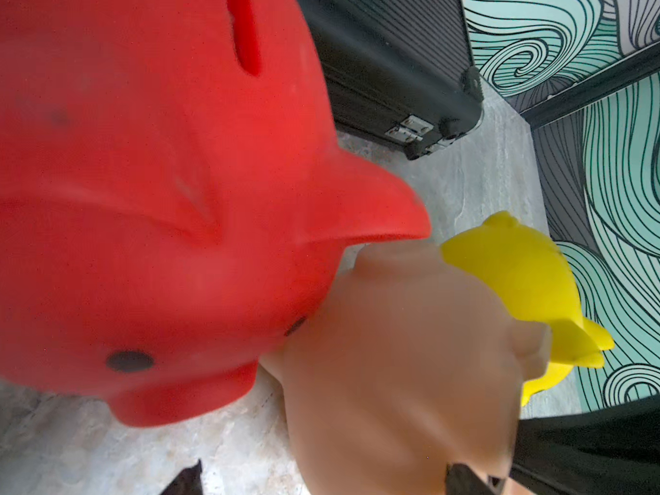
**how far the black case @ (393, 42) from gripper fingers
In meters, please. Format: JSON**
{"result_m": 0.199}

